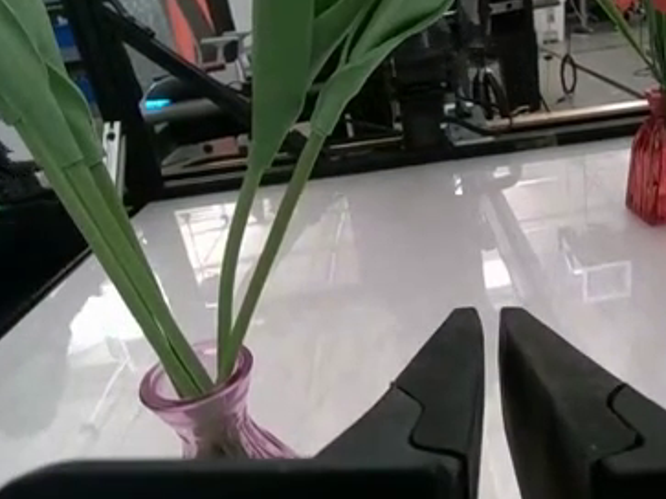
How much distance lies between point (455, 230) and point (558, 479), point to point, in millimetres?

approx 455 millimetres

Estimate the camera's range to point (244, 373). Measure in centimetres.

The camera is 17.7 centimetres from point (244, 373).

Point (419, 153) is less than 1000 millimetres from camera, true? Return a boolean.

true

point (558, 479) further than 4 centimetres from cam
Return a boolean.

true

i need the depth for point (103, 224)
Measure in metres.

0.151 metres from the camera.

